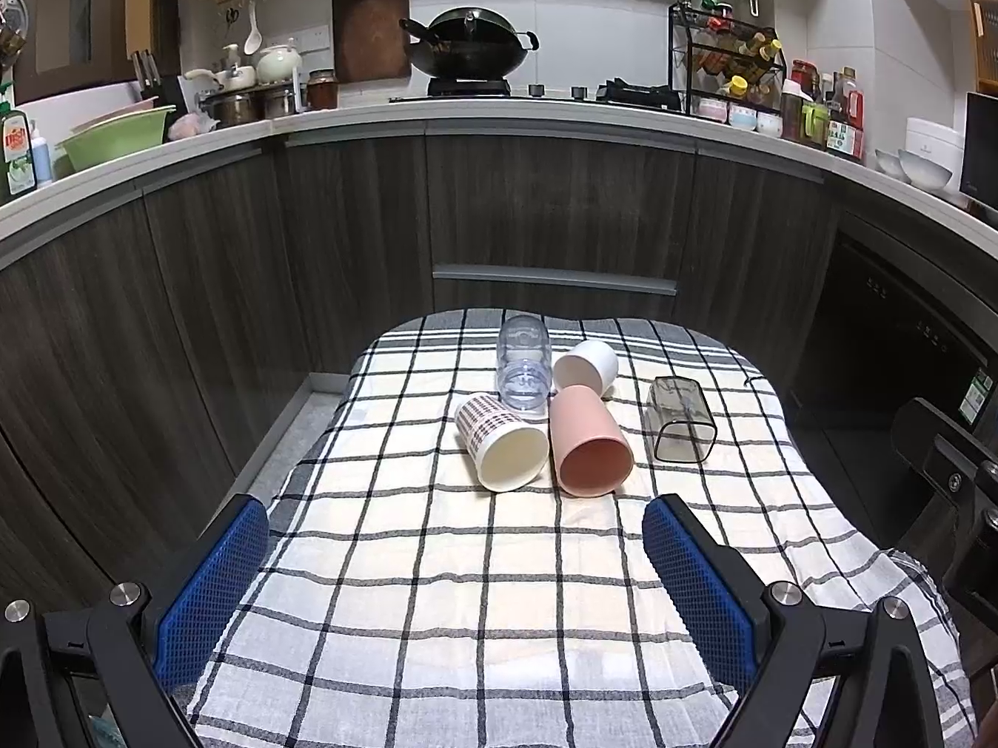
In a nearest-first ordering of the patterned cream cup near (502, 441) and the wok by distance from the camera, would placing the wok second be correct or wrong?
correct

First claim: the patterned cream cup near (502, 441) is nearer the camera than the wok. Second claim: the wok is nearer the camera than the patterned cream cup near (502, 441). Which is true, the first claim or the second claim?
the first claim

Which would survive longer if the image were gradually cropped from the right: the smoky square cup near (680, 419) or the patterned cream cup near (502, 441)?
the patterned cream cup

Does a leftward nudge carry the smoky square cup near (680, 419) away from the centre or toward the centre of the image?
toward the centre

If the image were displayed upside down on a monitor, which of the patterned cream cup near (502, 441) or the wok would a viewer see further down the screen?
the wok

